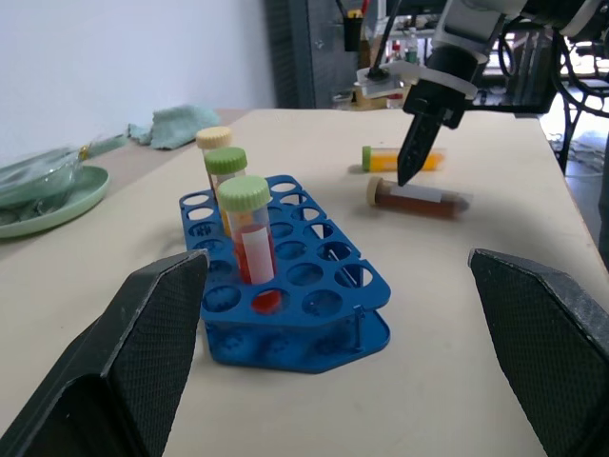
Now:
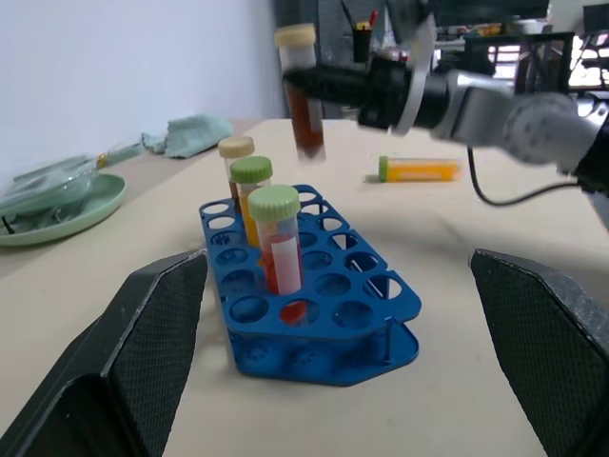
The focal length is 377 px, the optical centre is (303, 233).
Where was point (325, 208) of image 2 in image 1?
[304, 199]
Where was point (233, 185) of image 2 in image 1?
[210, 176]
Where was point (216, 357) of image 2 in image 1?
hidden
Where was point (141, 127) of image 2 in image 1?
[127, 118]
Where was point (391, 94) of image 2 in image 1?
moved
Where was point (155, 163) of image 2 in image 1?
[140, 154]
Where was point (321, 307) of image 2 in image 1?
[292, 296]
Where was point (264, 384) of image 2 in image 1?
[237, 372]
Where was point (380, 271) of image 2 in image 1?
[352, 260]
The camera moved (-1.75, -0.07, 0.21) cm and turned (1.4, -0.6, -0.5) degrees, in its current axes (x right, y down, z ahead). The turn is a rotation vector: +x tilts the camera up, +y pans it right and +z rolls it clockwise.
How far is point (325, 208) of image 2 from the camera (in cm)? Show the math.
Same point in image 1: (304, 199)
Lens distortion: small
Corrected for the turn = (304, 199) rotated by (-1.4, 0.6, 0.5) degrees = (308, 208)
Parallax in x = 308 - 325 = -17 px
Pixels from centre = 308 - 303 = 5 px
Depth = (focal length * move right - pixels from centre * move ahead) / parallax = (377 * (-1.75) - 5 * 0.21) / (-17) = (-659.75 - 1.05) / (-17) = -660.8 / (-17) = 38.9 cm
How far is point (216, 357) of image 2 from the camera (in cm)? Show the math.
Same point in image 1: hidden, so can't triangulate
Depth by eye: about 28.2 cm
